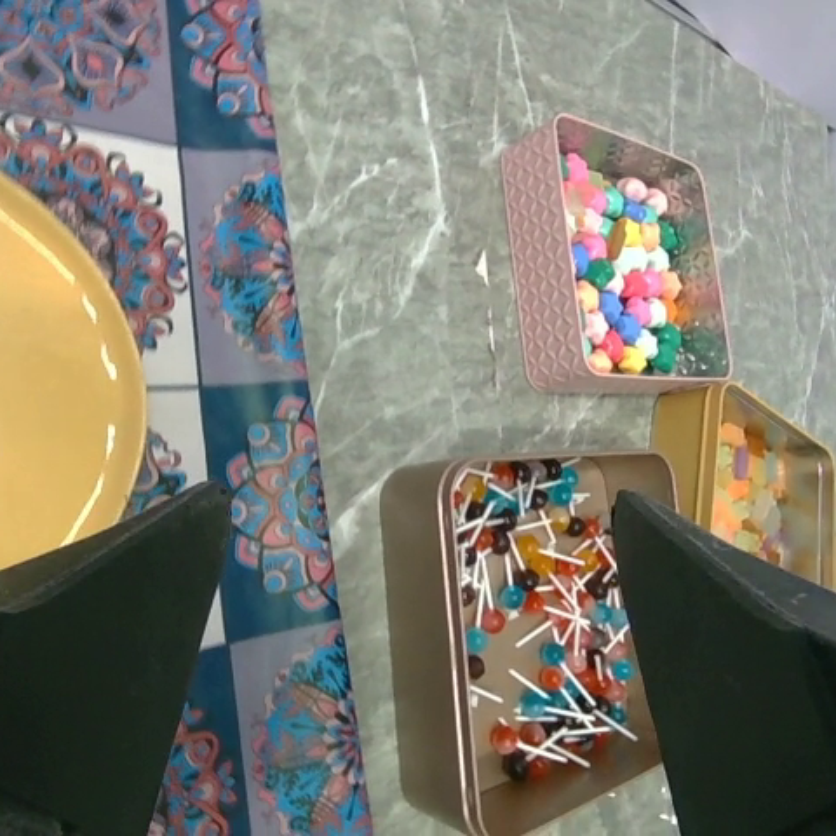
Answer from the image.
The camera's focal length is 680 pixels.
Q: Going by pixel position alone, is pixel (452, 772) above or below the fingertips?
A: Pixel (452, 772) appears below the fingertips in the image.
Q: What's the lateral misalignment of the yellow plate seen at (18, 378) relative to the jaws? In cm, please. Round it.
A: Probably 16 centimetres left.
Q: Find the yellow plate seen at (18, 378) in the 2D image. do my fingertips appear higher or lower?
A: In the 2D image, the fingertips appear lower than the yellow plate seen at (18, 378).
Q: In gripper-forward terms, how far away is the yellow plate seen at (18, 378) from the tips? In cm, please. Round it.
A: Around 10 centimetres to go.
